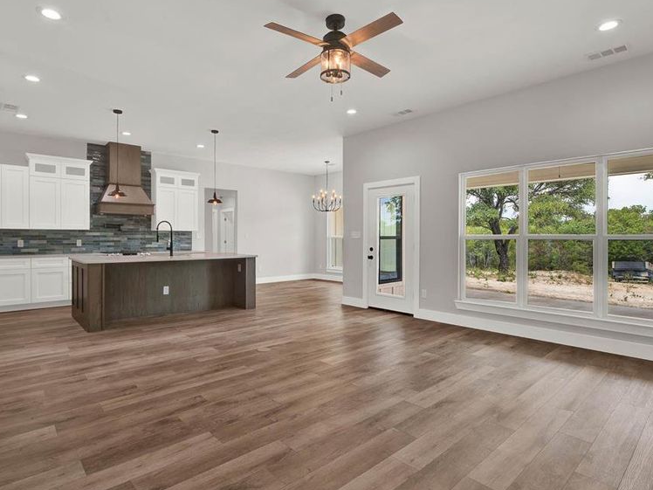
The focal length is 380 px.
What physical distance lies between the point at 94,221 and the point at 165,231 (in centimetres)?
130

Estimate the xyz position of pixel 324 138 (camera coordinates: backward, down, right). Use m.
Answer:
(-6.99, -1.93, -0.05)

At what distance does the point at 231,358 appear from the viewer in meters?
3.75

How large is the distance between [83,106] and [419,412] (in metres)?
5.69

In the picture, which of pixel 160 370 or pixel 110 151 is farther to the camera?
pixel 110 151

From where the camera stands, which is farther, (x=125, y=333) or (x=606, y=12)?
(x=125, y=333)

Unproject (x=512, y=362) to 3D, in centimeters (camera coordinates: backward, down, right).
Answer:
(-370, 113, 179)

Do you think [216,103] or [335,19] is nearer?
[335,19]

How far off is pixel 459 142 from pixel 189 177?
5693 millimetres

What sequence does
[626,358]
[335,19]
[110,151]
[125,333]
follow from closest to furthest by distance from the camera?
[335,19] < [626,358] < [125,333] < [110,151]

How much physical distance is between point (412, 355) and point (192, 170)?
6.84 metres

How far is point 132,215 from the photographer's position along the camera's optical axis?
7.67m

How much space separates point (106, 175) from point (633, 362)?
8.41 meters

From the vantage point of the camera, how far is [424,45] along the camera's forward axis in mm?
3621

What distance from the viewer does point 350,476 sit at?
6.24 feet

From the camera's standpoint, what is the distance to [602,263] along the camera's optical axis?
4094 millimetres

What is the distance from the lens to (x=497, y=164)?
4887mm

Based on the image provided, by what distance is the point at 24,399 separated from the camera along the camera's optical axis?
9.15 ft

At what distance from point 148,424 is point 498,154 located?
471 cm

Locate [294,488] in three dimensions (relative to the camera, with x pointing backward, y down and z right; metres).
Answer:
(-1.80, 1.16, -0.15)

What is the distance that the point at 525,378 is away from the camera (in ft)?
10.7

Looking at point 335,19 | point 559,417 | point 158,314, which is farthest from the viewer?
point 158,314

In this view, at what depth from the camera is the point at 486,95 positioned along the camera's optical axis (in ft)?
15.9
